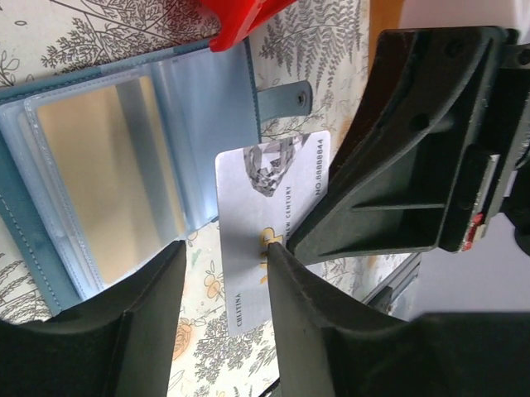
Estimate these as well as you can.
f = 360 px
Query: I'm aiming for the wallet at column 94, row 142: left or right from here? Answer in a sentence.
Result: Measured against the claw, the wallet at column 94, row 142 lies left.
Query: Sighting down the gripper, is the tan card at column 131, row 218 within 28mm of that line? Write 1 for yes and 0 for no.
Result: 0
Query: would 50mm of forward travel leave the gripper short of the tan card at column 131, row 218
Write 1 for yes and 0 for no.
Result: 0
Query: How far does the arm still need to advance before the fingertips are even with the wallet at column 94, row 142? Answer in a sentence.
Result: The forward offset of the wallet at column 94, row 142 from the gripper's fingertips along the gripper's pointing direction is 33mm.
